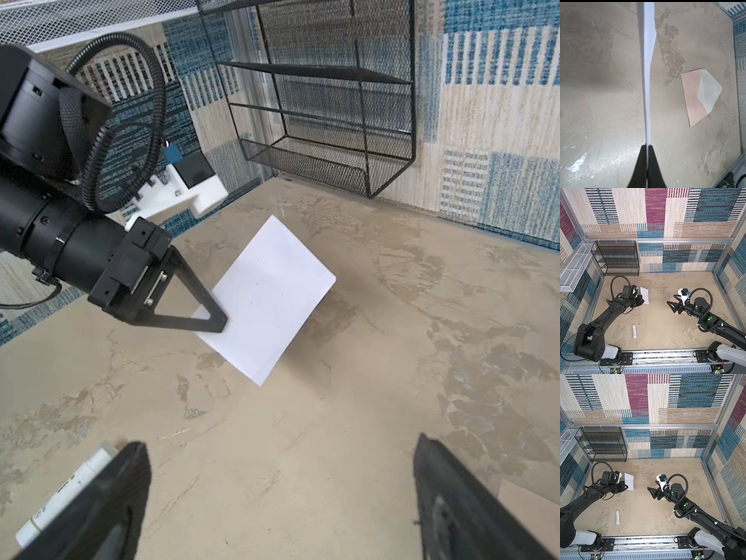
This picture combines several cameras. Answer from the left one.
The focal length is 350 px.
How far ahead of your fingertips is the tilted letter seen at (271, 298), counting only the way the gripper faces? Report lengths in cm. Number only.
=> 21.1
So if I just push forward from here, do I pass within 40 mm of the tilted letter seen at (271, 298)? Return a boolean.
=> false
